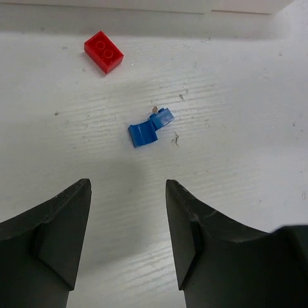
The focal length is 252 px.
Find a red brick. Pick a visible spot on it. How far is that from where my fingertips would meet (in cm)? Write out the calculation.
Where the fingertips would meet: pixel (131, 185), depth ≈ 14.9 cm
Red brick: pixel (104, 51), depth ≈ 17.8 cm
Forward = object depth - fingertip depth = 17.8 - 14.9 = 2.9 cm
Right of the fingertips ≈ -2.1 cm
Down from the fingertips ≈ -9.2 cm
Total distance = sqrt(forward^2 + right^2 + down^2) = sqrt(2.9^2 + (-2.1)^2 + (-9.2)^2) = 9.9 cm
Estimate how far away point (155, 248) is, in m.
0.176
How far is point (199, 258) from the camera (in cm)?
7.2
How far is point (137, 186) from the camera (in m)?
0.178
